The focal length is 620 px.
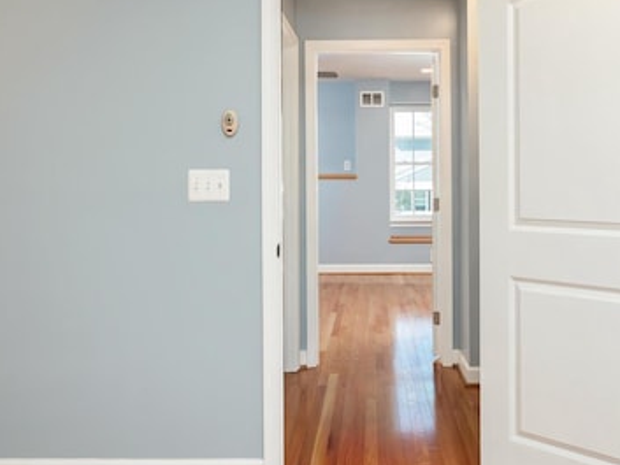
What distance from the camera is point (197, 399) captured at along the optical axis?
2.62 m

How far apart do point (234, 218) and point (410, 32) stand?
2166mm

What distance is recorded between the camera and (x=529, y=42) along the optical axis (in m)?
2.15

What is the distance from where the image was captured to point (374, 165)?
25.7ft

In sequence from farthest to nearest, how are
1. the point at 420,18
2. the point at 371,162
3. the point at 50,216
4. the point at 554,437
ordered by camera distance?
the point at 371,162 > the point at 420,18 > the point at 50,216 > the point at 554,437

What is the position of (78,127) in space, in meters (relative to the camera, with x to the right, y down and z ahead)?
(-0.94, -0.44, 2.58)

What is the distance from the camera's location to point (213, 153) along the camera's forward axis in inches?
99.7

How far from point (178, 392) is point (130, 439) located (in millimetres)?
271

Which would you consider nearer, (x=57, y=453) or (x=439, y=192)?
(x=57, y=453)

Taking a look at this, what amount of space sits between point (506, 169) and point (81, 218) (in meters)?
1.70

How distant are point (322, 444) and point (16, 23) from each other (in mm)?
2255

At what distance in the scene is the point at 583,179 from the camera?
2055 millimetres

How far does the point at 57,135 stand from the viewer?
259 centimetres

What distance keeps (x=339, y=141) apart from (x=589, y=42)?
594 cm

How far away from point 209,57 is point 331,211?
544 cm

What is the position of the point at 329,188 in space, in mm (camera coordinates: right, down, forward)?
(258, -572, 7891)

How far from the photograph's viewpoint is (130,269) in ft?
8.56

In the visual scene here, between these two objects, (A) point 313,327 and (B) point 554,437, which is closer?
(B) point 554,437

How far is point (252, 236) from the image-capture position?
2549 mm

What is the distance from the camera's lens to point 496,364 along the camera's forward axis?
2.37 m

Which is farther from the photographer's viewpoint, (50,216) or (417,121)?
(417,121)

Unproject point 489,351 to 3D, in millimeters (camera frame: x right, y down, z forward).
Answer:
(691, 454, 2385)

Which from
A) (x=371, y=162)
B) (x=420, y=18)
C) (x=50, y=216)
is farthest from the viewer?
(x=371, y=162)
